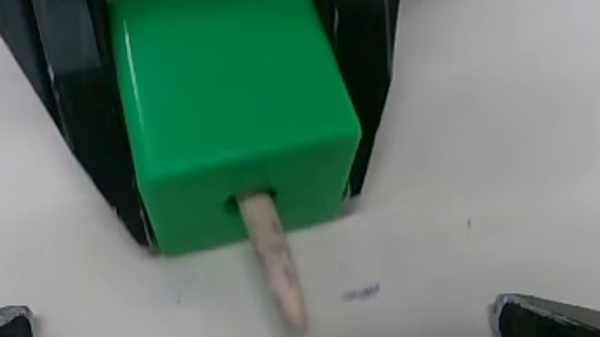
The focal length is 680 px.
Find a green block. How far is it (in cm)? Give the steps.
Location: (237, 103)
Endpoints: (127, 129), (341, 81)
Size in pixels = √((341 − 127)² + (129 − 81)²) = 219 px
Actual size ≈ 2.8 cm
Depth = focal length × actual size / size in pixels = 680 × 2.8 / 219 = 8.7 cm
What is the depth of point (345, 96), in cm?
8.6
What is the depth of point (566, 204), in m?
0.107
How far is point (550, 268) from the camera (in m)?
0.104
